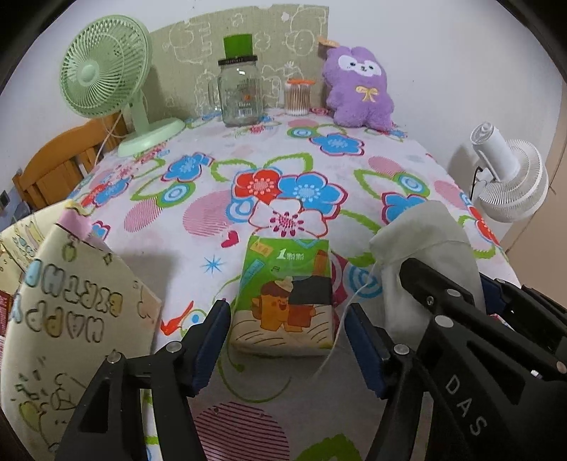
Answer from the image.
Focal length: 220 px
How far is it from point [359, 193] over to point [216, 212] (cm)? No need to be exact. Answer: 14 cm
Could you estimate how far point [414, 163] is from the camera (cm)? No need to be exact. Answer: 27 cm
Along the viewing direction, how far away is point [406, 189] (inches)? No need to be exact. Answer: 9 in
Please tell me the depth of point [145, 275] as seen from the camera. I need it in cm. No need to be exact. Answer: 15 cm
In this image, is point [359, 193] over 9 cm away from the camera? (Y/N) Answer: Y
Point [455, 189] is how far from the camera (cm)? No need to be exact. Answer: 23 cm
